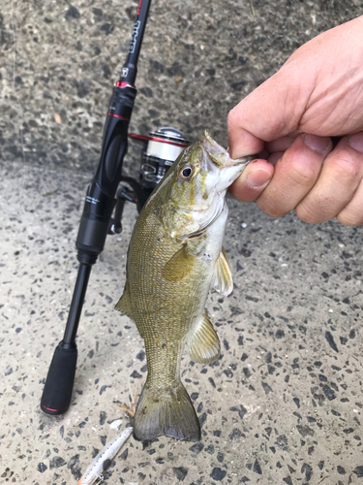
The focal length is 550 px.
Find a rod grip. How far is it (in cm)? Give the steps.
Position in the image: (60, 380)
Opposite edges: (52, 413), (68, 345)
Span in pixels = √((68 − 52)² + (413 − 345)²) = 70 px
Real span ≈ 5.0 cm
Distance from the camera = focal length × real span / span in pixels = 550 × 5.0 / 70 = 39.3 cm
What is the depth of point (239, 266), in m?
0.496
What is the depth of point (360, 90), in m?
0.296
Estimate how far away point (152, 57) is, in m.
0.516
